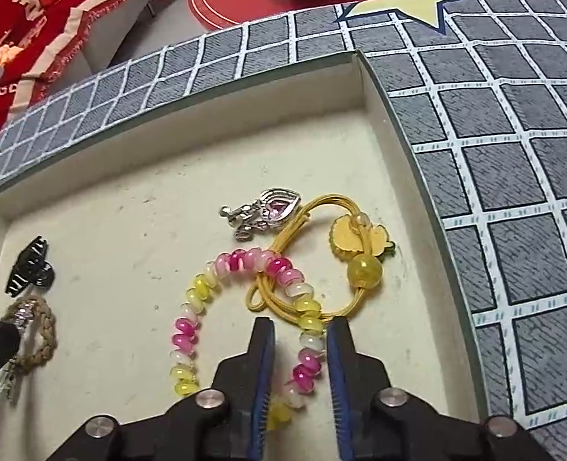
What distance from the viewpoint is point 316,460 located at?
0.358 feet

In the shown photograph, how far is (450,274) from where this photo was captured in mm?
100

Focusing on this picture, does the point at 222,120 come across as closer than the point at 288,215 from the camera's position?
No

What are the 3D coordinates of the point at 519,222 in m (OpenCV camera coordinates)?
(0.100, -0.004, 0.132)

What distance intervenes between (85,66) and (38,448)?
1.344 m

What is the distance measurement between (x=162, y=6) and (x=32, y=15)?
0.784 metres

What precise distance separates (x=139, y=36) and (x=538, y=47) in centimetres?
197.0

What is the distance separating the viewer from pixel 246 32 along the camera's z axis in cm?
26.7

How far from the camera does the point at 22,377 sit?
158mm

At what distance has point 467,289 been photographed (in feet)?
0.414

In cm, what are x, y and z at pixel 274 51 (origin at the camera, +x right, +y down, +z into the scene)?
(-0.8, -12.9, 23.9)

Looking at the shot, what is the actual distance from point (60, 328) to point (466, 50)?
0.293 meters

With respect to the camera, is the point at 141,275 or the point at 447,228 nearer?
the point at 447,228

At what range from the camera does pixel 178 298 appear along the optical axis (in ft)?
0.511

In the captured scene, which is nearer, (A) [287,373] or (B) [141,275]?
(A) [287,373]

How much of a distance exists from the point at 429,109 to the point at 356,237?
0.293ft

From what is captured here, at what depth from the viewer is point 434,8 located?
0.738 feet

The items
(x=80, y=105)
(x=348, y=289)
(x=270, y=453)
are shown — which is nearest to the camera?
(x=270, y=453)

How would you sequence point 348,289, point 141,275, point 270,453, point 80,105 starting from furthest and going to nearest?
point 80,105, point 141,275, point 348,289, point 270,453

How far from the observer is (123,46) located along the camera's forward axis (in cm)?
159.4

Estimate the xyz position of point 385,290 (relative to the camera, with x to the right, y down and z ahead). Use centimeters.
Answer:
(3.9, 2.3, 13.4)

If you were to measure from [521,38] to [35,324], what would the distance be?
361 millimetres

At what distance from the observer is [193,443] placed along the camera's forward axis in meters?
0.060
